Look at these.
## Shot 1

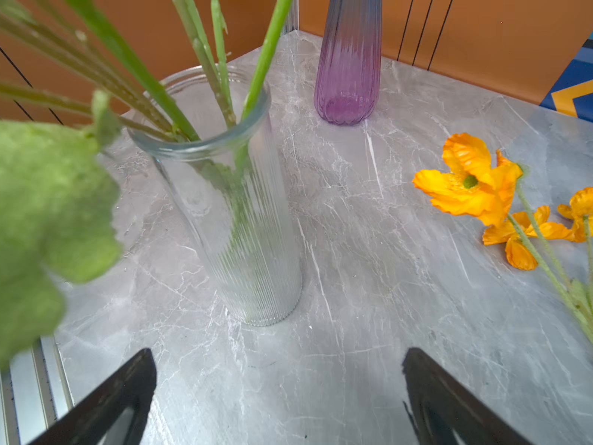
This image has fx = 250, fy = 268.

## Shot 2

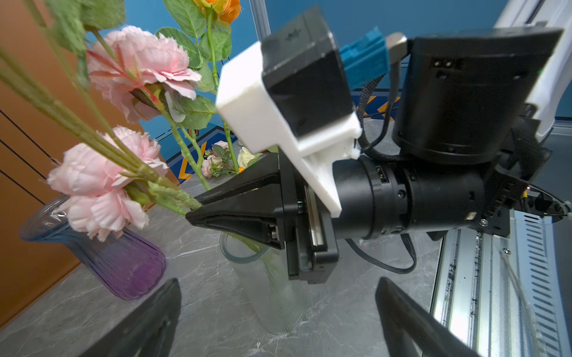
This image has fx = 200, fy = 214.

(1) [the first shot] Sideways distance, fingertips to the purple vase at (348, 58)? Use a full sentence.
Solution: To be in line with the purple vase at (348, 58), the fingertips should slide 105 mm right.
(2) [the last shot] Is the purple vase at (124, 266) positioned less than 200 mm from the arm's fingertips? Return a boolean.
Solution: False
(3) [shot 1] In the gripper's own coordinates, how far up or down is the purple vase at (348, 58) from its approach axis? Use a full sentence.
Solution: The gripper's vertical error to the purple vase at (348, 58), expressed in its own frame, is 115 mm up.
